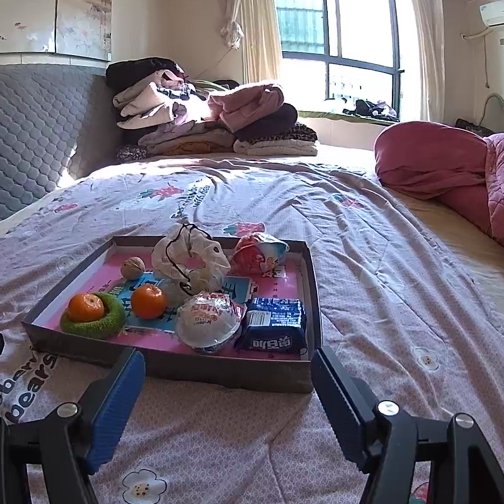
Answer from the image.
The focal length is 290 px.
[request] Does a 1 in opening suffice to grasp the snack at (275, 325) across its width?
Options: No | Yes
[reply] No
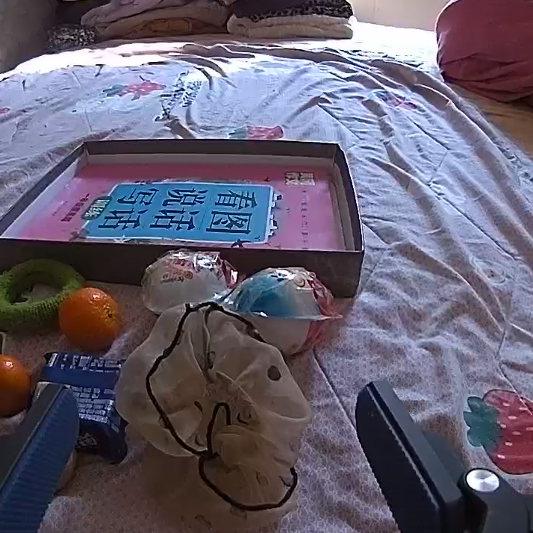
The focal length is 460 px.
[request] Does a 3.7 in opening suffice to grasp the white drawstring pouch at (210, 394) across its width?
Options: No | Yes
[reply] Yes
